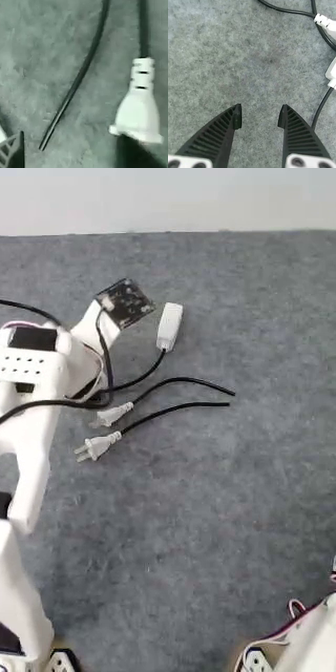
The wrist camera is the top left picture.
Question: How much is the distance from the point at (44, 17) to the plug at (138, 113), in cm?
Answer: 6.5 cm or so.

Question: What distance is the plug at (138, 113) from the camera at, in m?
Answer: It's roughly 0.151 m from the lens.

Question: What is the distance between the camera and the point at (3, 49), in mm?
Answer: Its depth is about 159 mm.

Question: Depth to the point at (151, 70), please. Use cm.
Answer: Looks like 15.0 cm.

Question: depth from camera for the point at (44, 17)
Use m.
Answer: 0.154 m or so.

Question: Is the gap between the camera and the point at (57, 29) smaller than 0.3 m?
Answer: Yes

